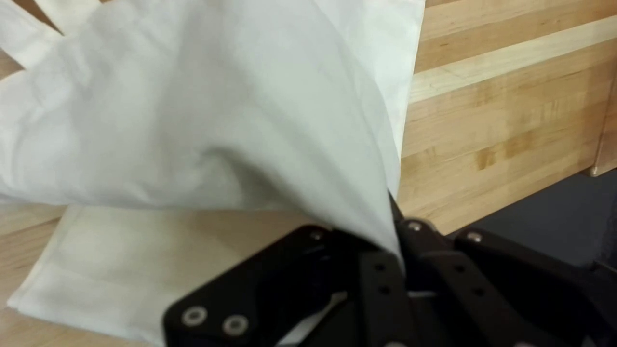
depth from camera for the spot at pixel (365,329)
(Unit: mm) -> Its depth is about 72 millimetres.
Which is farther out, the spot at pixel (493,328) or the spot at pixel (578,224)? -> The spot at pixel (578,224) is more distant.
Estimate the distance from the camera to the spot at pixel (343,226). (Unit: mm) -> It's 127 millimetres away.
Give the depth of the spot at pixel (588,142) relative to the camera. (Unit: mm) -> Roughly 461 millimetres.
Order the spot at pixel (133,301) and the spot at pixel (476,162) by distance to the camera: which is closest? -> That would be the spot at pixel (133,301).
Calculate the distance from the spot at pixel (588,142) to the spot at pixel (476,162). (Unit: mm) -> roughly 197 millimetres
